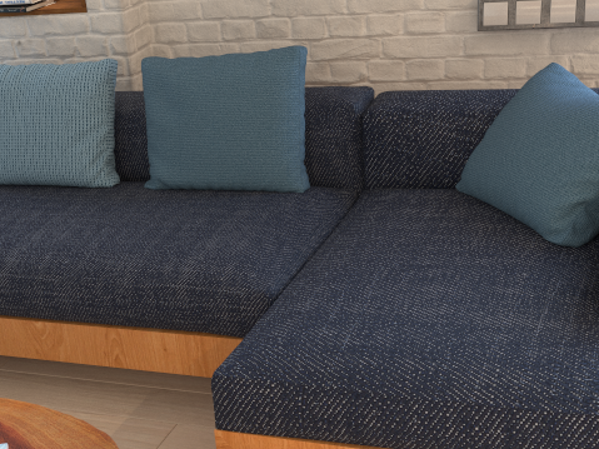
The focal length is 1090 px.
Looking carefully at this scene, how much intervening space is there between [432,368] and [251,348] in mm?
420

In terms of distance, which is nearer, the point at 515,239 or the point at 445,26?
the point at 515,239

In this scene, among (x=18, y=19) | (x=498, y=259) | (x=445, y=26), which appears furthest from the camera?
(x=18, y=19)

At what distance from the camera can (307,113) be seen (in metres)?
3.48

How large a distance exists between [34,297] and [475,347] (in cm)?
132

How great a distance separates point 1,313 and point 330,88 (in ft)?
4.06

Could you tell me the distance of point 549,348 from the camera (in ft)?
7.70

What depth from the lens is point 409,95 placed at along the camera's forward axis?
11.3 ft

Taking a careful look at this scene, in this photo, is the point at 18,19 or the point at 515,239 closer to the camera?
the point at 515,239

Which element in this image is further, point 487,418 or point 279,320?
point 279,320

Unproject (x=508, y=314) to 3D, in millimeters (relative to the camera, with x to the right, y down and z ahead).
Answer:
(463, 205, 2506)

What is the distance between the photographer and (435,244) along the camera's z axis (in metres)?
2.91

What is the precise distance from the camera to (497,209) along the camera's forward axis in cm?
312

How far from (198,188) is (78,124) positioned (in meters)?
0.46

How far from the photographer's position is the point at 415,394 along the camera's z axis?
2.29 meters

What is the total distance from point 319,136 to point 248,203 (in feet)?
1.06

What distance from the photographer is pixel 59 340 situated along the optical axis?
312 centimetres

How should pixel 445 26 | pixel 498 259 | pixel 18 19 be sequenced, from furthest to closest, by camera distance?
pixel 18 19 → pixel 445 26 → pixel 498 259

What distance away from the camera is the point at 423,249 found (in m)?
2.89

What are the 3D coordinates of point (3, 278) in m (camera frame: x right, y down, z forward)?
(-0.85, 0.15, 3.10)

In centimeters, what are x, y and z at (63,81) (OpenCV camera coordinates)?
(-76, -46, 359)

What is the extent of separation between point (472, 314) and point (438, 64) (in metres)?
1.43

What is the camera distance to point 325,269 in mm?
2854
